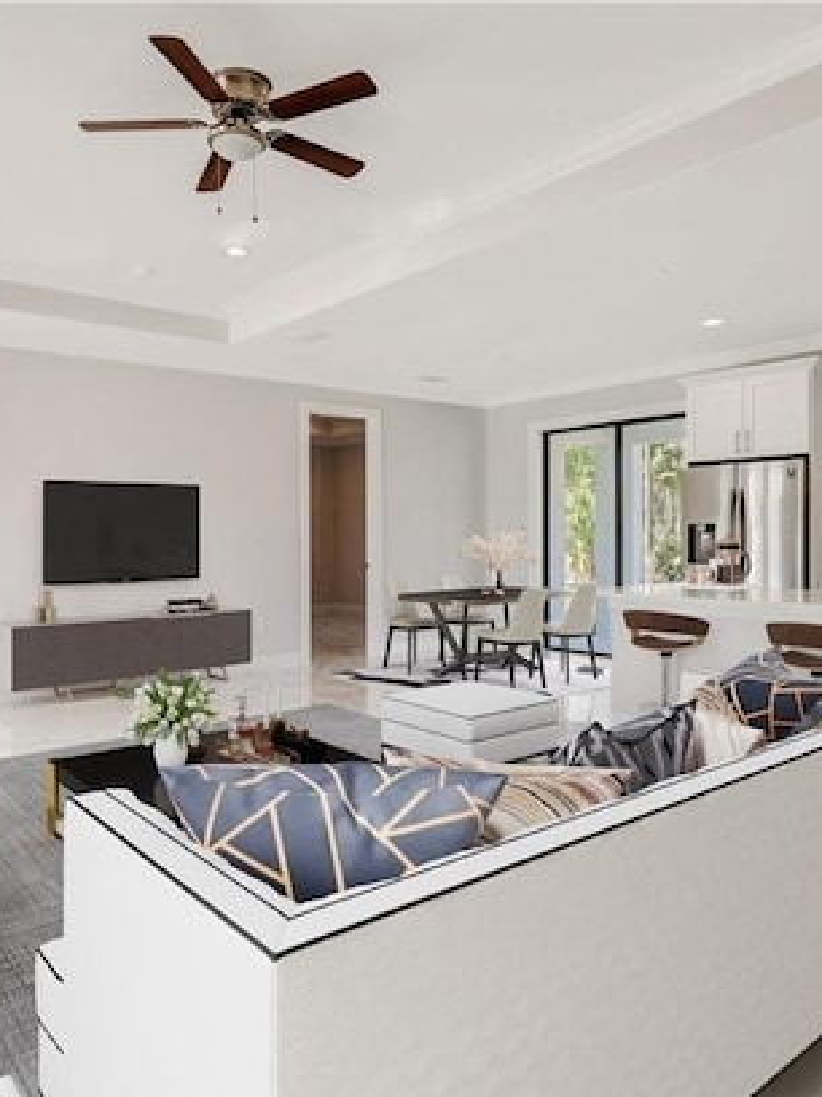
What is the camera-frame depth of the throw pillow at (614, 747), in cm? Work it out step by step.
Opposite edges: (552, 760), (693, 732)
Actual size parallel to the image plane ≈ 31.7 cm
Apparent size = sqrt((693 - 552)^2 + (760 - 732)^2) = 144 px
Focal length ≈ 840 px
Depth = focal length * actual size / apparent size = 840 * 31.7 / 144 = 184.9 cm
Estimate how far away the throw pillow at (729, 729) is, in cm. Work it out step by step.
Opposite edges: (711, 681), (711, 767)
Actual size parallel to the image plane ≈ 18.5 cm
Apparent size = 767 - 681 = 86 px
Depth = focal length * actual size / apparent size = 840 * 18.5 / 86 = 180.7 cm
